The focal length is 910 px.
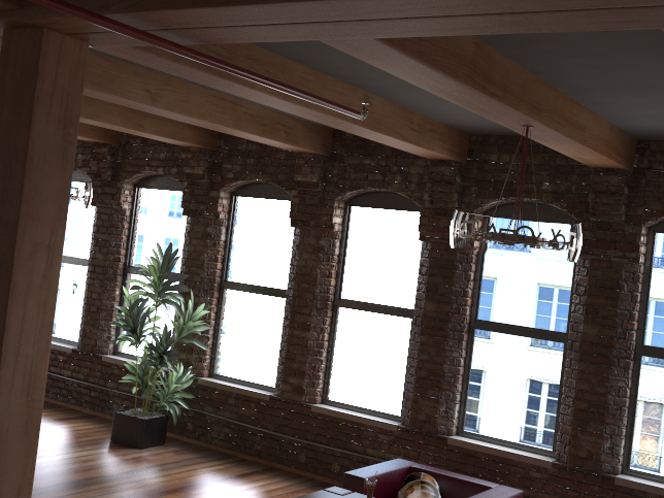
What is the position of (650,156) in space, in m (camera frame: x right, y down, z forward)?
(2.54, -0.74, 7.33)

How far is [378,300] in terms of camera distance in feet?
29.1

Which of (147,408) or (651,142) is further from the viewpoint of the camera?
(147,408)

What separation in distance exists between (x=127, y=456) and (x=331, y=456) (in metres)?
1.97

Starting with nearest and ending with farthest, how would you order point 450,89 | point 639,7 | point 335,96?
point 639,7
point 450,89
point 335,96

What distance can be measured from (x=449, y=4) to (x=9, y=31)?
2316mm

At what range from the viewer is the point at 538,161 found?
25.7 ft

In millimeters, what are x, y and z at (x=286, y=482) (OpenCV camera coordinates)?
(-431, 2181, 8616)

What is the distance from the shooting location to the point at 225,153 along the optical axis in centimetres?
971

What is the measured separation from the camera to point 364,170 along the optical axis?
877cm

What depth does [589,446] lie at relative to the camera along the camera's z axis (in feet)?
24.6

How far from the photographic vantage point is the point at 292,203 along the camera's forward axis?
30.2 ft

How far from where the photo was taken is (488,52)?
485 cm

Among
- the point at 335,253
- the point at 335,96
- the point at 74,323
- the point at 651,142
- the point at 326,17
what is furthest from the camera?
the point at 74,323

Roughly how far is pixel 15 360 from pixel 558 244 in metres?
3.05

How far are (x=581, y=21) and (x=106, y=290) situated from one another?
837 cm

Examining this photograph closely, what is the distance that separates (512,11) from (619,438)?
5222 millimetres

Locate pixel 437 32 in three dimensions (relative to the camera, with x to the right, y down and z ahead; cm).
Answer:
(40, -83, 348)

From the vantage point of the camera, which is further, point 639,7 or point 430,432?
point 430,432

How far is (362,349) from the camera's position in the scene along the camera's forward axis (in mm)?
8888

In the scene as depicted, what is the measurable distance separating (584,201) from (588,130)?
4.45 feet

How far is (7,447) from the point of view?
429 centimetres

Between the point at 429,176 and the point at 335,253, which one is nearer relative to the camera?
the point at 429,176
